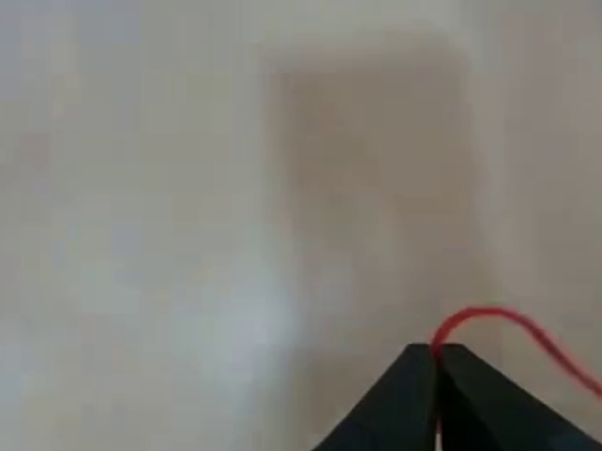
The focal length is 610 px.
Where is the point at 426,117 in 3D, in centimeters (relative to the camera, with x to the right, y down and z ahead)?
(2.8, -2.4, 13.3)

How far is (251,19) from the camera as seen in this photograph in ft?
0.485

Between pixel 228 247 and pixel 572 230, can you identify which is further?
pixel 228 247

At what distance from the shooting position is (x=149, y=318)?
0.145 m

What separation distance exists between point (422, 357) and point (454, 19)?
0.258 ft

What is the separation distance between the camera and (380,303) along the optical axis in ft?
0.429

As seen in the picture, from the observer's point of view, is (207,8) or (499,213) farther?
(207,8)

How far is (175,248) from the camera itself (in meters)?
0.145

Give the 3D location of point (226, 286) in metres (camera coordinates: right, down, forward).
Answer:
(-0.016, 0.014, 0.141)

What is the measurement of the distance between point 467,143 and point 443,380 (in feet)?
0.199

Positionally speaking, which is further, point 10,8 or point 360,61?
point 10,8

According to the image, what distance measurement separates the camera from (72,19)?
0.528 ft

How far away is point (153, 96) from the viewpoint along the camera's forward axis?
0.152 metres

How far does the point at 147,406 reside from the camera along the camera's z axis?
14.2 centimetres

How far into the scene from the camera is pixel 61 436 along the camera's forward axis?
14.7 cm

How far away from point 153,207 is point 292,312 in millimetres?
42

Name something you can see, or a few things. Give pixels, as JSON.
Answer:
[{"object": "thin red band", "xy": [563, 359]}]
